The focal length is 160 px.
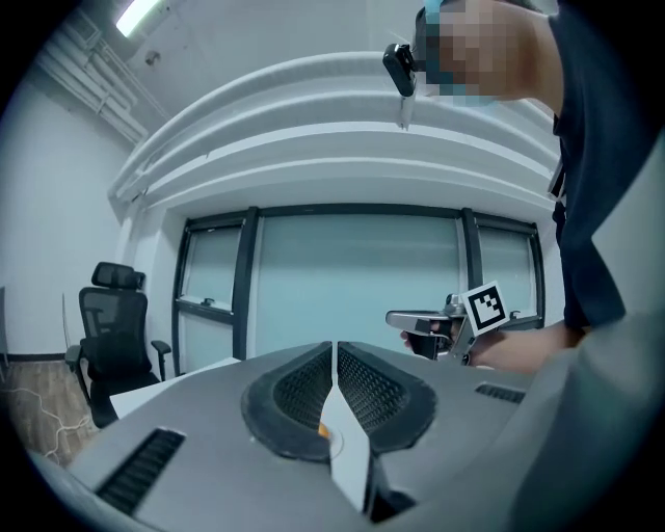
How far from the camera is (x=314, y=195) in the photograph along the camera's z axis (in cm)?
103.9

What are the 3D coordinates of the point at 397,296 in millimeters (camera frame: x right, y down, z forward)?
(434, 219, 1014)

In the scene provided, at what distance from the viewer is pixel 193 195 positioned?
3.333 ft

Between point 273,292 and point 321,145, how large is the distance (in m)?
1.073

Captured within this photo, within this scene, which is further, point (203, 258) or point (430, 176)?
point (203, 258)

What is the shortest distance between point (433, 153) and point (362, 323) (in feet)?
4.010

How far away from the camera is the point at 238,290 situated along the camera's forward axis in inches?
42.69

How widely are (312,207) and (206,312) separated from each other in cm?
128.3

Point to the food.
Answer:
(324, 429)

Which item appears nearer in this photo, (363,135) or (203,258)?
(363,135)

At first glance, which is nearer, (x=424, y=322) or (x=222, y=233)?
(x=424, y=322)

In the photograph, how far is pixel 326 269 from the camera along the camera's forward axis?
1.110 m

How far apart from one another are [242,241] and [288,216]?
42.2cm

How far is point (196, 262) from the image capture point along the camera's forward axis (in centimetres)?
130.0

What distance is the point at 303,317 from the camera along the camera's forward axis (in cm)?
107.8

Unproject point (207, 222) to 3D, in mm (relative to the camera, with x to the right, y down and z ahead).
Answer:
(-1239, -411, 1270)

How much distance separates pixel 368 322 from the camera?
1011mm

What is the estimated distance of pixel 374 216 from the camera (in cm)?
113.0
